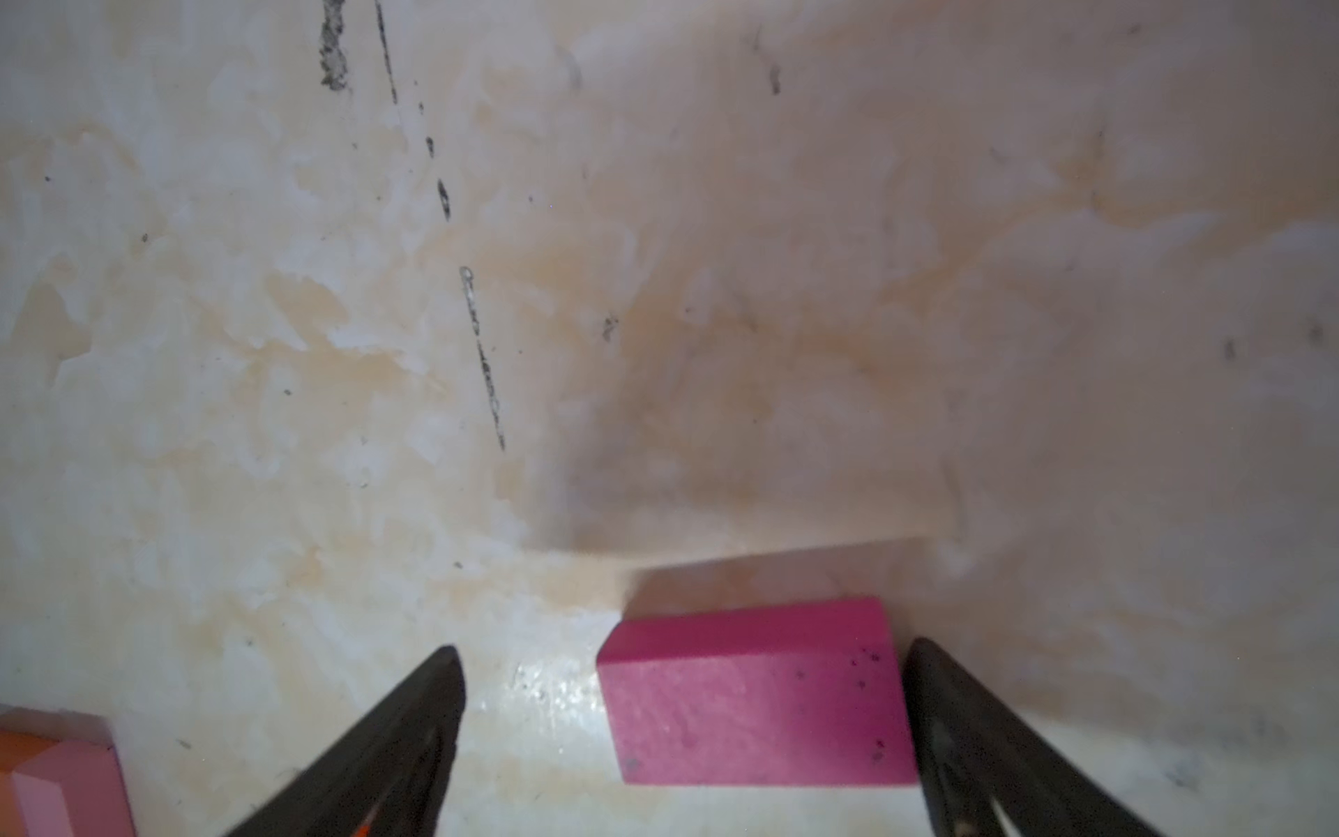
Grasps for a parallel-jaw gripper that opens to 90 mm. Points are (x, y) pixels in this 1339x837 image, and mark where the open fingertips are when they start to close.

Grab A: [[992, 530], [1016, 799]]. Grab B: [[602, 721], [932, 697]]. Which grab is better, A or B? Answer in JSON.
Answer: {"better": "B", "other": "misses"}

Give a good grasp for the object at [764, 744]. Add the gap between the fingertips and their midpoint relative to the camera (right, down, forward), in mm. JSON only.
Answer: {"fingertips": [[722, 564], [772, 795]], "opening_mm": 51, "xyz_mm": [16, 56, 104]}

